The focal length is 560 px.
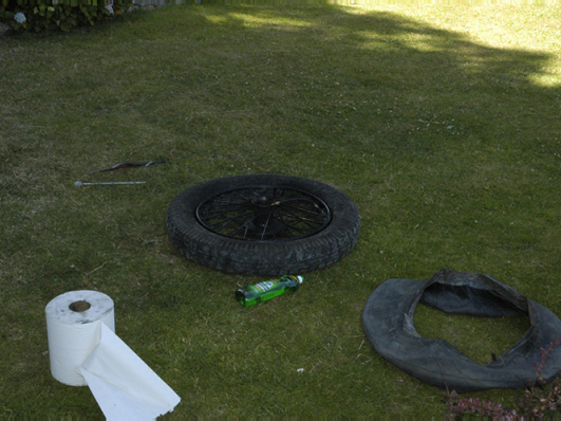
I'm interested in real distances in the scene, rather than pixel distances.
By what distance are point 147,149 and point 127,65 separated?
2461 mm

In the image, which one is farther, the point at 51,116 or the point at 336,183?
the point at 51,116

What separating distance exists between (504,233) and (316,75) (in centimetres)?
386

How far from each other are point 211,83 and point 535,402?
5330 millimetres

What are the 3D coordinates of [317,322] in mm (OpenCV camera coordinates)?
(205, 617, 3087)

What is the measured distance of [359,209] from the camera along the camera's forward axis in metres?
4.36

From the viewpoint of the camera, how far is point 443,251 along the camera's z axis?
383cm

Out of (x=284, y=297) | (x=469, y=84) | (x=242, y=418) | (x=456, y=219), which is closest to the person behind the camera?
(x=242, y=418)

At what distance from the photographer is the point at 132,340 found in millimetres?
2888

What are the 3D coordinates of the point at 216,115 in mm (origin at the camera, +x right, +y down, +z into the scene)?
(-693, -1017, 5994)

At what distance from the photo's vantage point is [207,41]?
325 inches

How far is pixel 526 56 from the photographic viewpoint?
8.14 m

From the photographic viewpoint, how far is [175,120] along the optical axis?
584cm

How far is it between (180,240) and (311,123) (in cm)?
283

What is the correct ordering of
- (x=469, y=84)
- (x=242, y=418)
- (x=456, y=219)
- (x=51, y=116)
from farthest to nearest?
(x=469, y=84)
(x=51, y=116)
(x=456, y=219)
(x=242, y=418)

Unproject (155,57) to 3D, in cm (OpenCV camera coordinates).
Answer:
(-167, -205, 748)

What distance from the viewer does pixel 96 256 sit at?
3608 millimetres

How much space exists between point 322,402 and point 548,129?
15.1 ft

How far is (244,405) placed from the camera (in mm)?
2513

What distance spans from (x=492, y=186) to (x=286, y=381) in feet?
9.76

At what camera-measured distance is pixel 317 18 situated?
32.8ft

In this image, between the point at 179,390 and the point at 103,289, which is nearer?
the point at 179,390

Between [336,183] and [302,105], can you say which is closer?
[336,183]
